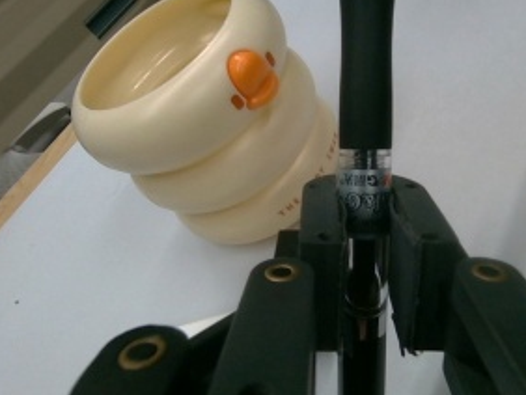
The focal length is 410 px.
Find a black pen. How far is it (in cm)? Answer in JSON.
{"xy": [362, 366], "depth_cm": 8.8}
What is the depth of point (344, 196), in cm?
9.0
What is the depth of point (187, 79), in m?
0.144
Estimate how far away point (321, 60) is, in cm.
29.3
